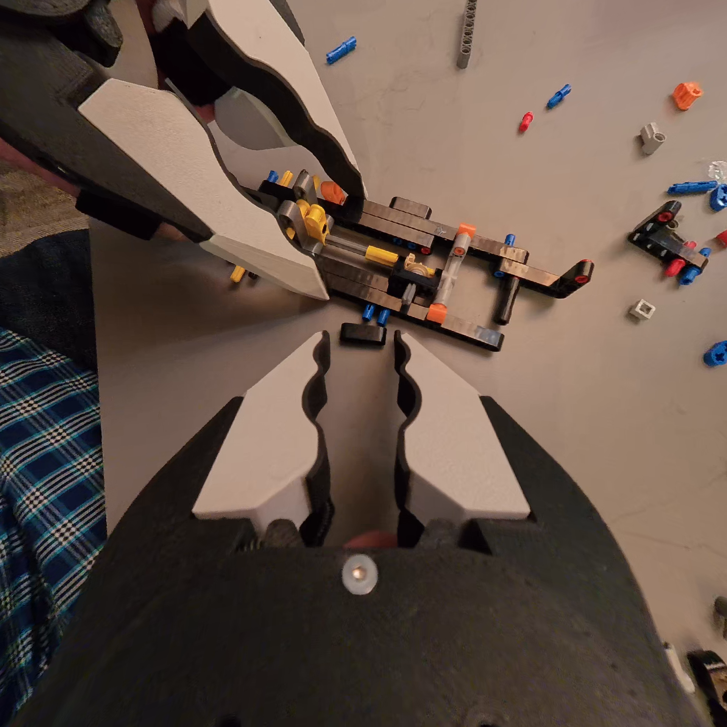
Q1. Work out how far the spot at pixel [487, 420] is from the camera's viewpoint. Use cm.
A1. about 8.5 centimetres

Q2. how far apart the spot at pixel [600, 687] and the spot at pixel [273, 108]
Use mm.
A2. about 187 millimetres

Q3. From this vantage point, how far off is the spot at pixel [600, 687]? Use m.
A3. about 0.039 metres

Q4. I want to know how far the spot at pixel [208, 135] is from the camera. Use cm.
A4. about 9.9 centimetres

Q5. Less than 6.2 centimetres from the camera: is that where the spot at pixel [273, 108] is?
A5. no

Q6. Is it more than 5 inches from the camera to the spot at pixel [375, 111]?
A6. yes

